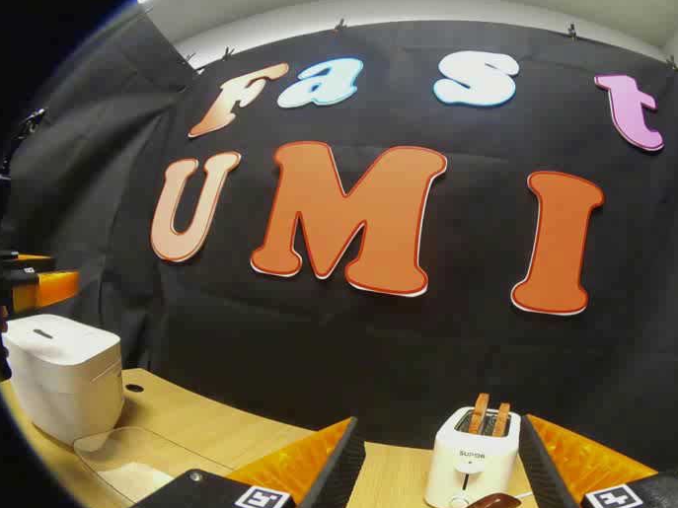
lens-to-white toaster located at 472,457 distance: 0.301 meters
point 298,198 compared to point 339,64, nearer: point 298,198
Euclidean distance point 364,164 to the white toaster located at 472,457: 0.595 meters
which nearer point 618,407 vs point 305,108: point 618,407
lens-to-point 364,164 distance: 0.605 meters
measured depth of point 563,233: 0.474 meters
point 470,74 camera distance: 0.623 meters
